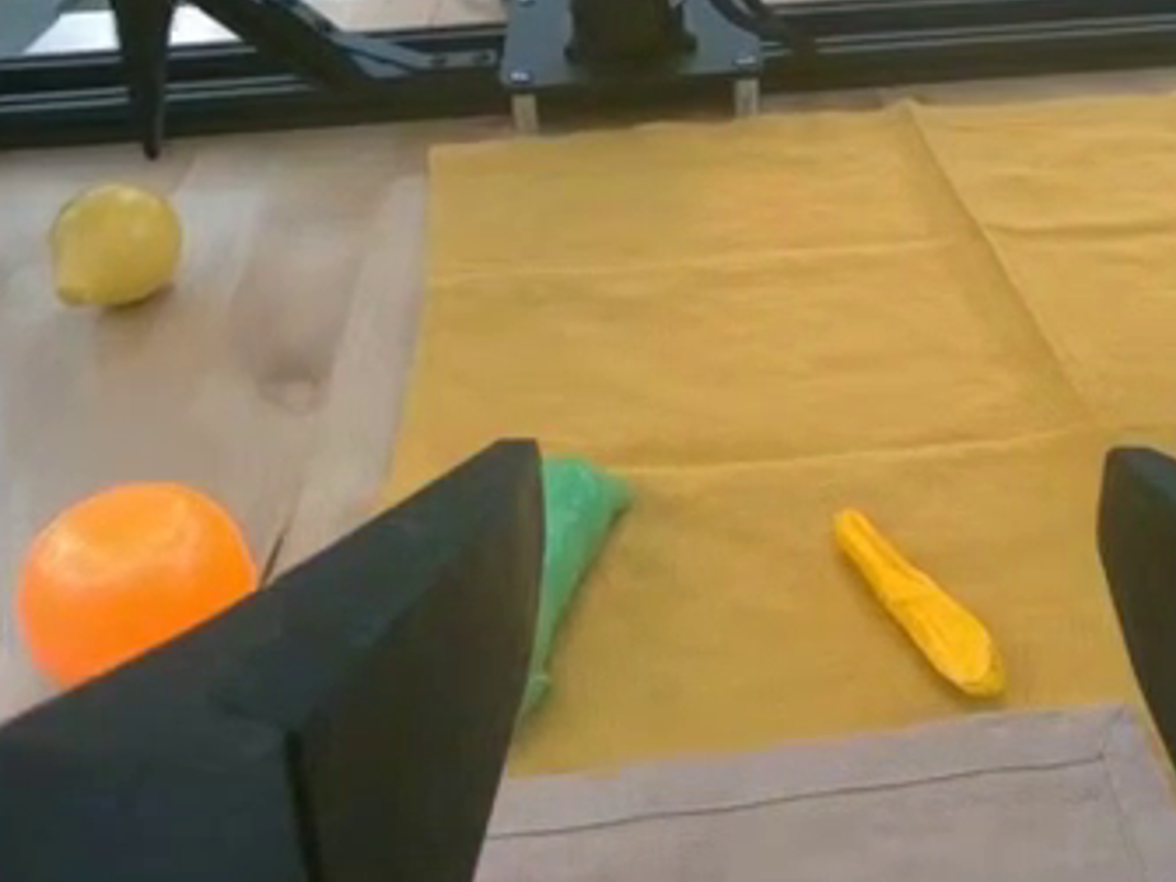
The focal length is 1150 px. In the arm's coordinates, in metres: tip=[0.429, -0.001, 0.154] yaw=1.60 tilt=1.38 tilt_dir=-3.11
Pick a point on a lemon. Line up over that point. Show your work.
Lemon: pixel (113, 239)
Going straight down, the gripper lands: below the image
Offset right in the image ≈ -0.235 m
Offset up in the image ≈ 0.277 m
Image right, in the arm's axes = (cos(yaw), sin(yaw)) = (cos(1.60), sin(1.60)) = (-0.029, 1.000)
Image up, in the arm's axes = (-sin(yaw), cos(yaw)) = (-1.000, -0.029)
Move = offset right × image right + offset up × image up = -0.235 × (-0.029, 1.000) + 0.277 × (-1.000, -0.029) = (-0.270, -0.243) m
Target = tip + move = (0.429, -0.001) + (-0.270, -0.243) = (0.159, -0.244) m
Distance to move = √((-0.270)² + (-0.243)²) = 0.363 m
Already lined up (within 0.02 m)? 0.363 ≥ 0.02, so no
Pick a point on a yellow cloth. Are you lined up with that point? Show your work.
Yellow cloth: pixel (820, 313)
Going straight down, the gripper lands: below the image
Offset right in the image ≈ 0.017 m
Offset up in the image ≈ 0.266 m
Image right, in the arm's axes = (cos(yaw), sin(yaw)) = (cos(1.60), sin(1.60)) = (-0.029, 1.000)
Image up, in the arm's axes = (-sin(yaw), cos(yaw)) = (-1.000, -0.029)
Move = offset right × image right + offset up × image up = 0.017 × (-0.029, 1.000) + 0.266 × (-1.000, -0.029) = (-0.266, 0.009) m
Target = tip + move = (0.429, -0.001) + (-0.266, 0.009) = (0.163, 0.008) m
Distance to move = √((-0.266)² + 0.009²) = 0.266 m
Lined up (within 0.02 m)? 0.266 ≥ 0.02, so no
